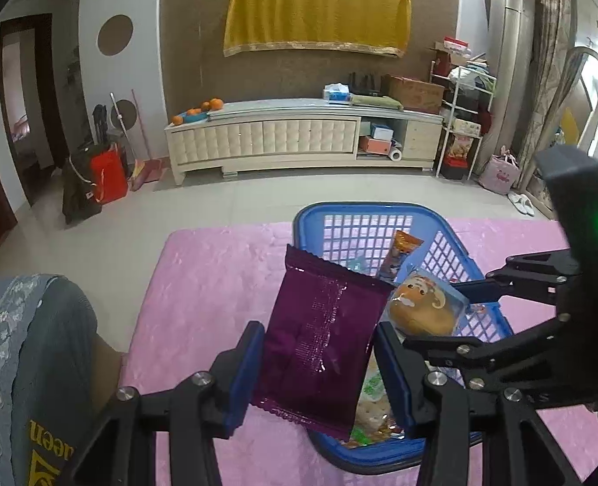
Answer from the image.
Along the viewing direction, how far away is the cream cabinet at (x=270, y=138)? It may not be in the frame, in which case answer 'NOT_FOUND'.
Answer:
56.4 inches
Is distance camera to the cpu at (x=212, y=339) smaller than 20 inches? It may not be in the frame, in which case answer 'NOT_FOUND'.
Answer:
NOT_FOUND
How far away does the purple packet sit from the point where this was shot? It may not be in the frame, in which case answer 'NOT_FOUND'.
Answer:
4.1 inches
